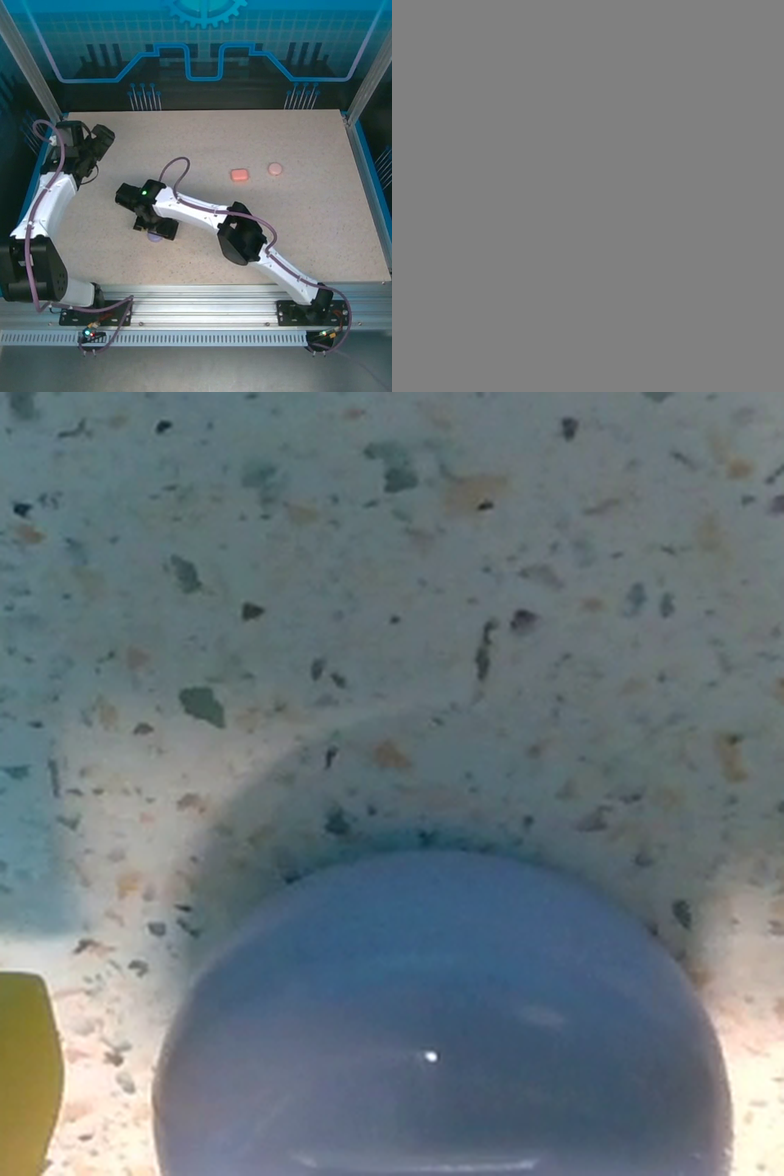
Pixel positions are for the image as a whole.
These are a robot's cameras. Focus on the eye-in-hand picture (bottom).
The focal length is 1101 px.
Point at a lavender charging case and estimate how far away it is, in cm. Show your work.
Location: (443, 1073)
Edge pixels: (161, 1067), (723, 1067)
Size in the image = 723 - 161 = 562 px
True size ≈ 4.6 cm
Distance = focal length × true size / size in the image = 1101 × 4.6 / 562 = 9.0 cm
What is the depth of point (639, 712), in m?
0.091
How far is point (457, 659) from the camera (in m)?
0.090
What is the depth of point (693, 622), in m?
0.088
